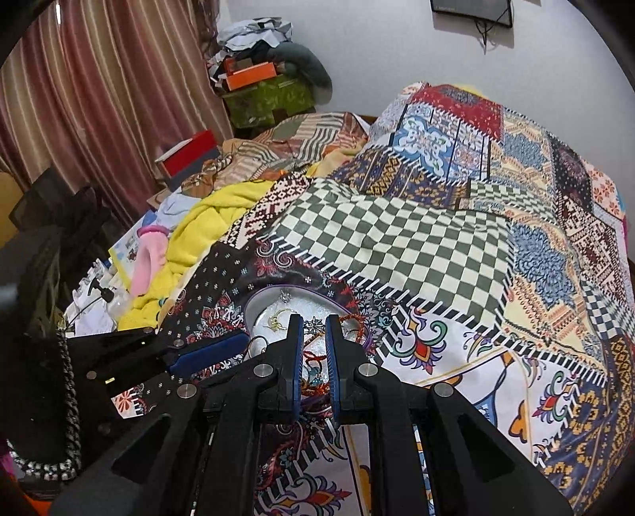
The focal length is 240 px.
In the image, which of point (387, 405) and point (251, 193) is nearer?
point (387, 405)

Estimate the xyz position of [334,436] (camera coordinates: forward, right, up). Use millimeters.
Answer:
(145, 18, -127)

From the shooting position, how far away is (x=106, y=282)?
598mm

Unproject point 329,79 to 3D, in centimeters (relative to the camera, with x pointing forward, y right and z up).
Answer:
(124.8, 12.7, 117.3)

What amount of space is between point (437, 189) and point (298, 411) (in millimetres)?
415

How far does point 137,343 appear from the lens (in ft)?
0.401

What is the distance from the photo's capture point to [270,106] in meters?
1.208

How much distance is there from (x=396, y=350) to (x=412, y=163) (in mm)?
348

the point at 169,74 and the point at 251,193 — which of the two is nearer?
the point at 251,193

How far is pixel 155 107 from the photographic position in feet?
3.648

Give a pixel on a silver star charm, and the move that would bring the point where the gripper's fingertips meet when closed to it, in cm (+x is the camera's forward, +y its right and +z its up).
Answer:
[314,326], offset (5.5, 0.3, -1.3)

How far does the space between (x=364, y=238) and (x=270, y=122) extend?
4.408 feet

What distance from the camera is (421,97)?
444 millimetres

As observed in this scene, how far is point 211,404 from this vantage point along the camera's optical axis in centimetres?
6.3

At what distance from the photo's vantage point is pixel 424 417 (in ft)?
0.200

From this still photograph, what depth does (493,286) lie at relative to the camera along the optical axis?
16.7 cm

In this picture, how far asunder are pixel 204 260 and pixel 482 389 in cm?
33.1

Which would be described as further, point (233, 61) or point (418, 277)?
point (233, 61)
